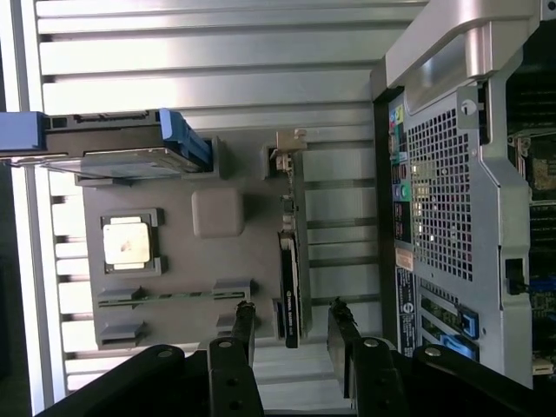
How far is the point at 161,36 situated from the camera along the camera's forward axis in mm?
339

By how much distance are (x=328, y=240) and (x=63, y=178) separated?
275 millimetres

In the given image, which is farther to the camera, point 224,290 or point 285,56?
point 285,56

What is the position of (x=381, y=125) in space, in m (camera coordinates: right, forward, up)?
(0.100, 0.328, 0.083)

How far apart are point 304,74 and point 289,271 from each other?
20.1 centimetres

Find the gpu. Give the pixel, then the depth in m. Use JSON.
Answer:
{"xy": [294, 261], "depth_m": 0.266}

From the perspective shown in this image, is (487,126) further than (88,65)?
No

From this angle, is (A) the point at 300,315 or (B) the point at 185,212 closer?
(A) the point at 300,315

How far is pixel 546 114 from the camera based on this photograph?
0.332 metres

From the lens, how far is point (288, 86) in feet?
1.127

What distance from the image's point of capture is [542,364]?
1.087 feet

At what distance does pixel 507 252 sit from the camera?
18.3 centimetres

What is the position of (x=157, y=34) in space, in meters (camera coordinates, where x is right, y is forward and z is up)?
(-0.119, 0.339, 0.178)

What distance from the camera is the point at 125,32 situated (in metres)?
0.338

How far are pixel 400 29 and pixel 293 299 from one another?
0.942 feet

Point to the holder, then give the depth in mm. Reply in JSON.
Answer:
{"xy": [174, 261], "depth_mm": 339}

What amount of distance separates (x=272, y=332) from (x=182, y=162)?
19.6cm

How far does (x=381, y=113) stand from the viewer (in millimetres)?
327

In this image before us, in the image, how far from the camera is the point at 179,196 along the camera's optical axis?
335 millimetres
